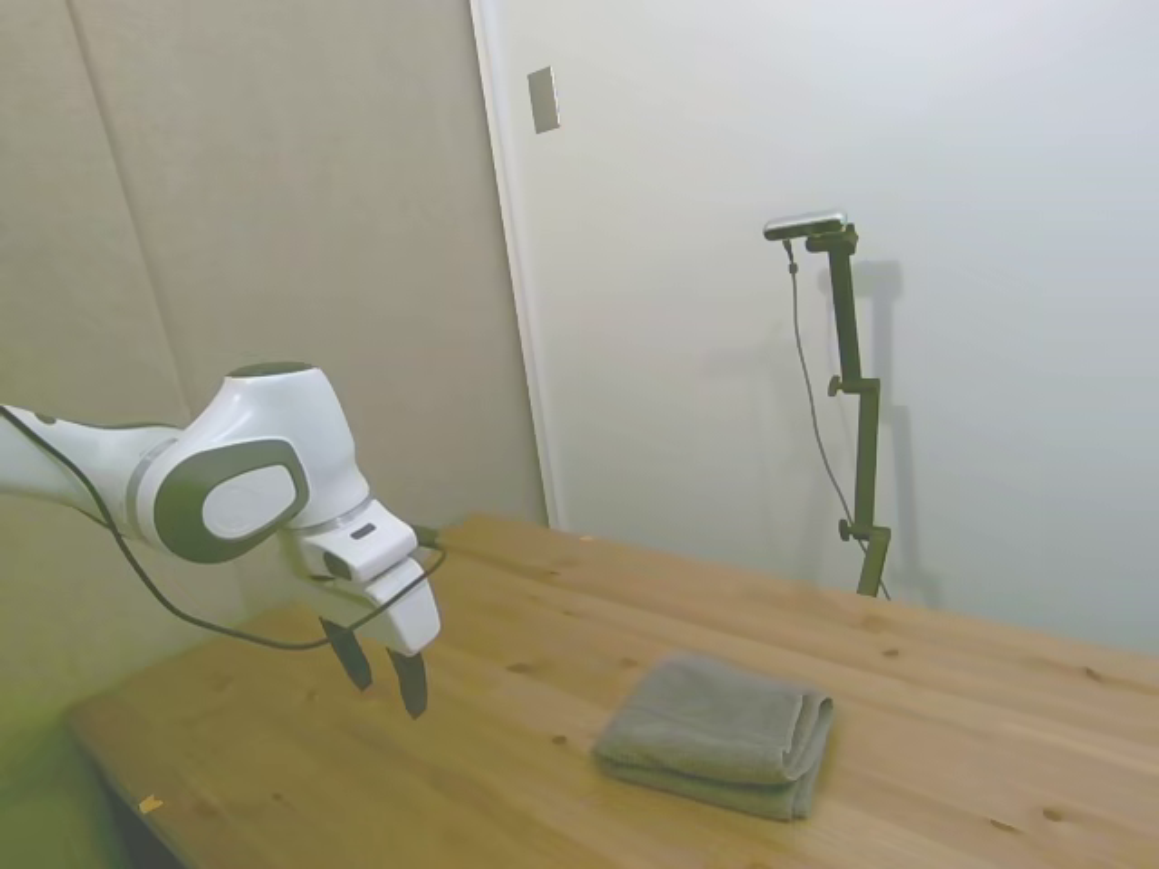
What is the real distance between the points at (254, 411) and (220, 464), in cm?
5.4
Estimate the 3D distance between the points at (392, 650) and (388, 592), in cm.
8.6
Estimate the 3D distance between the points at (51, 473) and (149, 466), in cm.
7.9
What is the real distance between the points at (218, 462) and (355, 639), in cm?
28.3
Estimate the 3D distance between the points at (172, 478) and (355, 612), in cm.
20.8
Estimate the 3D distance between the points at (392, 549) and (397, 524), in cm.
3.0
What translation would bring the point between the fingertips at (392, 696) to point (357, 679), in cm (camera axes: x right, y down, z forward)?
-3.9, -1.1, 1.5
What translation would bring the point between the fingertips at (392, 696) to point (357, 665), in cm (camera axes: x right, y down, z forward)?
-3.9, -2.6, 1.3
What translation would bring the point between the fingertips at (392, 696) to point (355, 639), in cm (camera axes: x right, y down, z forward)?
-3.9, -5.3, 0.9
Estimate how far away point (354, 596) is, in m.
0.637
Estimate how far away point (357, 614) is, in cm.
64.1
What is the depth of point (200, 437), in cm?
53.0
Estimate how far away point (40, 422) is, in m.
0.528
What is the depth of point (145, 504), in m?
0.512
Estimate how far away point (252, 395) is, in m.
0.554
